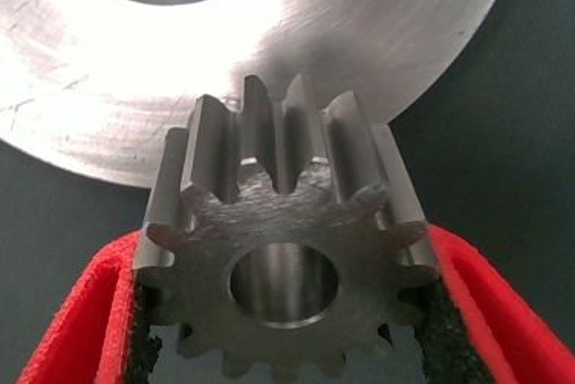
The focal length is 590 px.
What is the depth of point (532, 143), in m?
0.13
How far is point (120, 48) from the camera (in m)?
0.12
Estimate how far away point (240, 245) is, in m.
0.08
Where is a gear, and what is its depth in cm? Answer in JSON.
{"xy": [285, 239], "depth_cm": 7.6}
